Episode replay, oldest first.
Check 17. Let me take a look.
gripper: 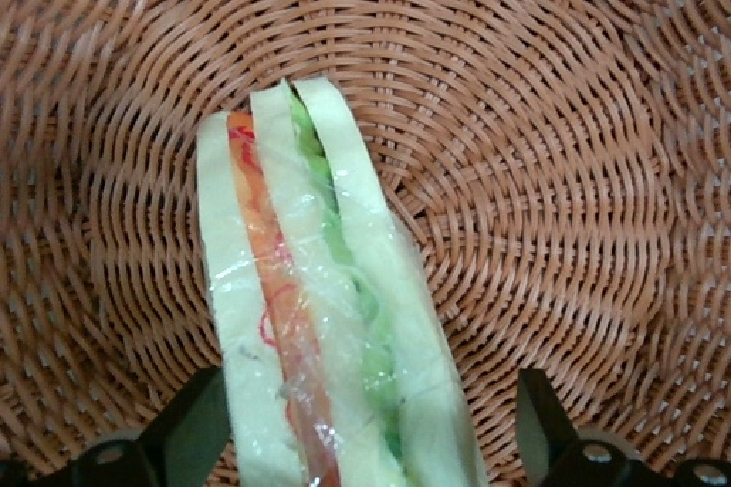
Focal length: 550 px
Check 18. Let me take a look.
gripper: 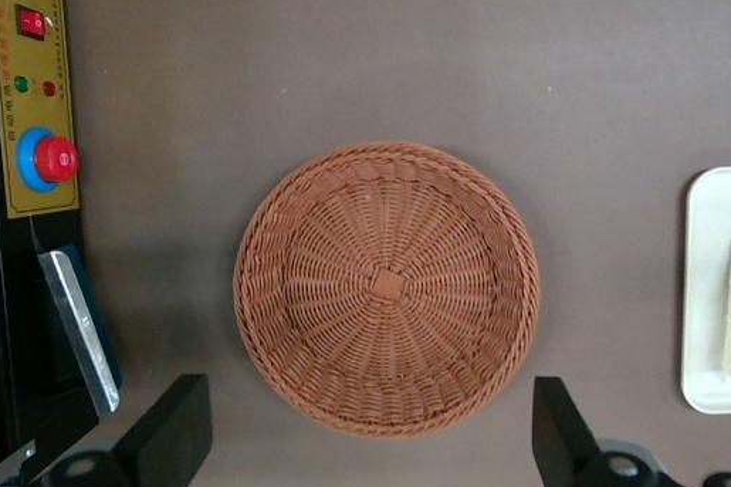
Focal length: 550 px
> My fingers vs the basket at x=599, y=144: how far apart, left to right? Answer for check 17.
That's 3.0 inches right.
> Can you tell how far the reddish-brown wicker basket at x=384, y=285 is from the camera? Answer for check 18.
It's roughly 22.3 inches from the lens.
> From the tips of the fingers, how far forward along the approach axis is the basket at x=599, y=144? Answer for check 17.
The basket at x=599, y=144 is 1.5 inches ahead.
